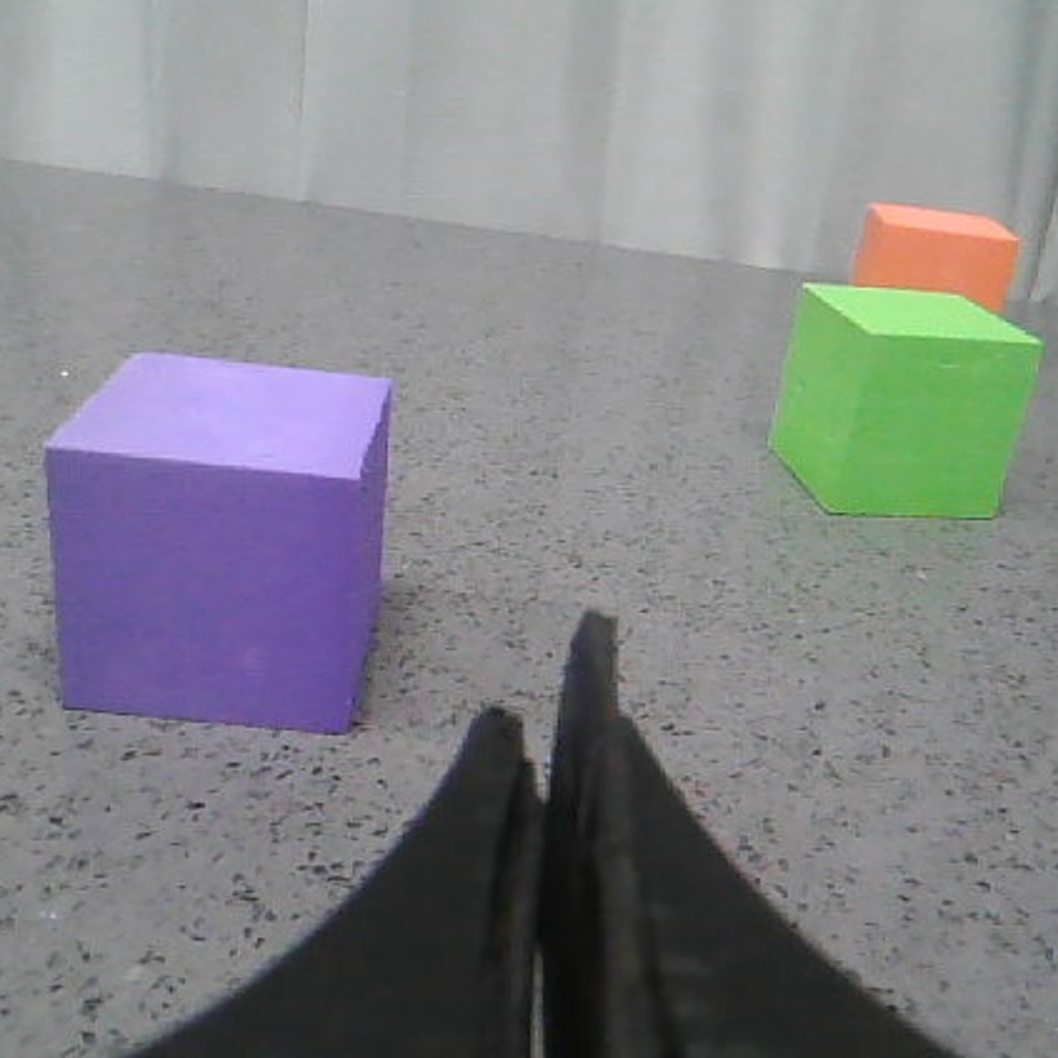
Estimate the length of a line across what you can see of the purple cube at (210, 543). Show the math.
True size ≈ 8.3 cm
Edges: (194, 719), (227, 361)
Size in the image = √((227 − 194)² + (719 − 361)²) = 360 px
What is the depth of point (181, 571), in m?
0.244
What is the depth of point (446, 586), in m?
0.327
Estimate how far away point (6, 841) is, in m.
0.221
